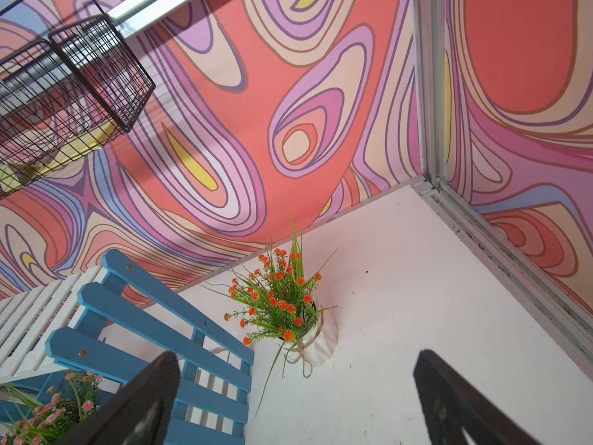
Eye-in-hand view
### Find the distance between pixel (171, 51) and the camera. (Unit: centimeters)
38.8 cm

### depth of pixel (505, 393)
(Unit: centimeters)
29.0 cm

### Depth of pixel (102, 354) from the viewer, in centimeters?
22.4 cm

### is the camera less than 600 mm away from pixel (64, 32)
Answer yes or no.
yes

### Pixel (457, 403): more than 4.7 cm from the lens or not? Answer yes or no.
yes

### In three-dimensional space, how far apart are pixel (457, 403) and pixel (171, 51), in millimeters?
496 mm

